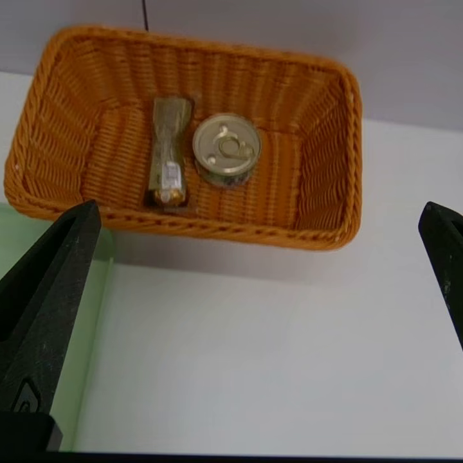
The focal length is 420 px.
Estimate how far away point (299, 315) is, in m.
0.406
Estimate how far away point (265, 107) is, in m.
0.449
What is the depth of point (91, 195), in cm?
42.7
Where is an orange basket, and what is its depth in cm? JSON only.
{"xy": [108, 68], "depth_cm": 42.6}
